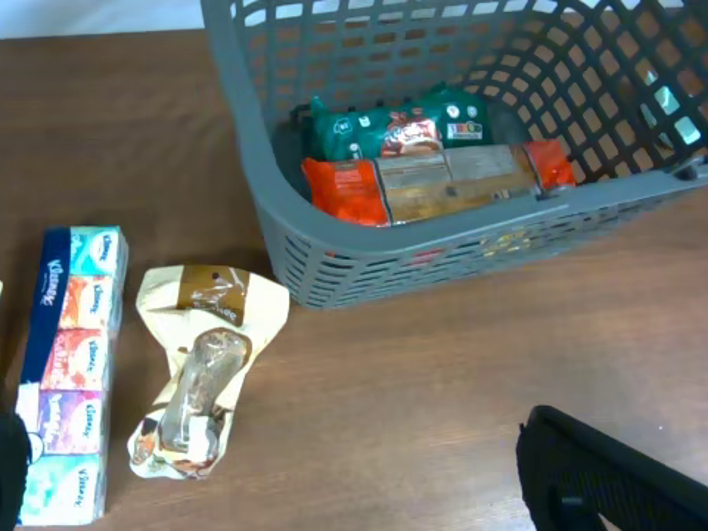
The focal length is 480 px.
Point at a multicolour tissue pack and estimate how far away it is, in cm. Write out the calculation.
Location: (78, 285)
Opposite edges: (22, 371), (109, 380)
Size in the image = √((109 − 22)² + (380 − 371)²) = 87 px
Actual size ≈ 7.4 cm
Depth = focal length × actual size / size in the image = 480 × 7.4 / 87 = 40.8 cm
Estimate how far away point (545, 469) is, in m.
0.086
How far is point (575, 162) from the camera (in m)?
0.547
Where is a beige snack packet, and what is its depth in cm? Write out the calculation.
Location: (214, 309)
Opposite edges: (203, 477), (214, 266)
Size in the image = √((214 − 203)² + (477 − 266)²) = 211 px
Actual size ≈ 19.3 cm
Depth = focal length × actual size / size in the image = 480 × 19.3 / 211 = 43.9 cm
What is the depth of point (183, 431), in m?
0.413
